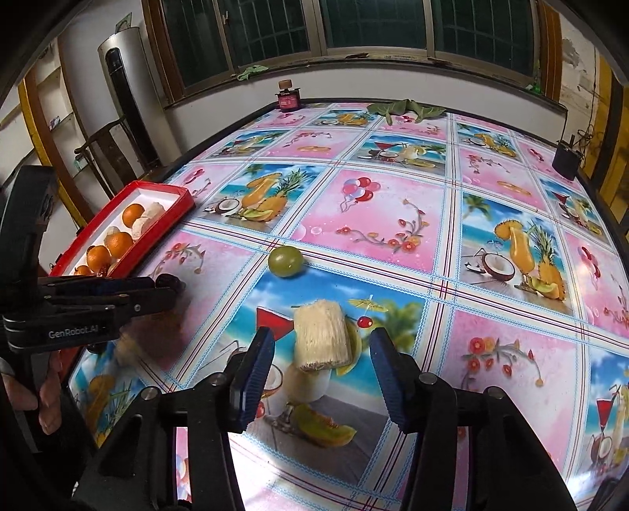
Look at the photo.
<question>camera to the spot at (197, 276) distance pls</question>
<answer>7.8 in.</answer>
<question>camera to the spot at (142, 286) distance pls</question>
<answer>6.8 in.</answer>
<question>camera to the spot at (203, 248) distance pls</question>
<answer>8.7 in.</answer>
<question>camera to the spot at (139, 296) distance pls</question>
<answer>5.3 in.</answer>
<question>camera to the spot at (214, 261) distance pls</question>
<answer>8.2 in.</answer>
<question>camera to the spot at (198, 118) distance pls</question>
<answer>56.3 in.</answer>
